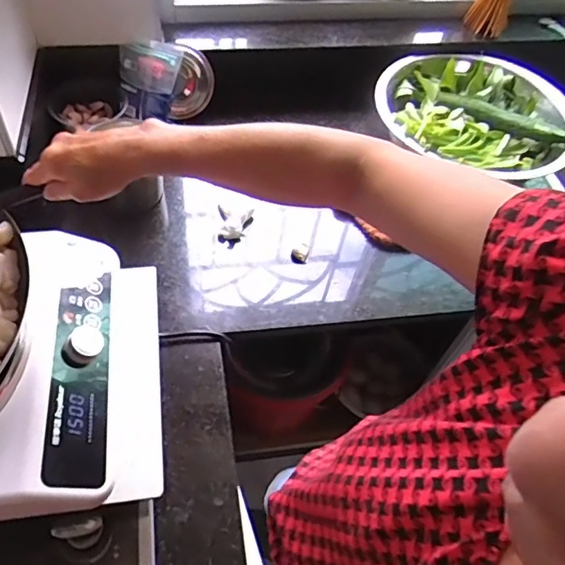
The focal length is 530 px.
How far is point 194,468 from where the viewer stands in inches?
24.95

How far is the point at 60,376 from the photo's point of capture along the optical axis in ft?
1.800

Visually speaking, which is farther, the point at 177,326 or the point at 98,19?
the point at 98,19

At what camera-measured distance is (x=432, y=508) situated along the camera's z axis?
0.319 meters

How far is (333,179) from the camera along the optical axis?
44.4 centimetres

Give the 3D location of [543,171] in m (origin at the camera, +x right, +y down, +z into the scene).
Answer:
(0.426, -0.183, 0.887)

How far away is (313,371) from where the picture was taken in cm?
111.3

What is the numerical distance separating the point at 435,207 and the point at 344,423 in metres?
1.062

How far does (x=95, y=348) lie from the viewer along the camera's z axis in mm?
569

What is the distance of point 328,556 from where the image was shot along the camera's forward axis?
0.424 m

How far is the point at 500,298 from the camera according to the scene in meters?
0.318

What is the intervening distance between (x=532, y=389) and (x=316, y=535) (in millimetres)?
233

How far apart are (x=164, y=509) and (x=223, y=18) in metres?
0.850

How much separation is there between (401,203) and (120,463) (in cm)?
43.1

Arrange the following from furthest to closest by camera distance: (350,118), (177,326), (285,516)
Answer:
1. (350,118)
2. (177,326)
3. (285,516)

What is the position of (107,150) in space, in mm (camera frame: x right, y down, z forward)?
(-153, -115, 448)

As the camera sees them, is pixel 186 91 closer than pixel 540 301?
No

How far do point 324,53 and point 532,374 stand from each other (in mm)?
900

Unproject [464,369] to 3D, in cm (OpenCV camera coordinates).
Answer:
(11.3, 5.4, 34.4)

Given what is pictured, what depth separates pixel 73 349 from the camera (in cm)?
56.4

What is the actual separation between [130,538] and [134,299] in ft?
0.943

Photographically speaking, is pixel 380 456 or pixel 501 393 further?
pixel 380 456

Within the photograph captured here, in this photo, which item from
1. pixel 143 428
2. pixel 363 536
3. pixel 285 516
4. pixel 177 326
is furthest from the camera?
pixel 177 326
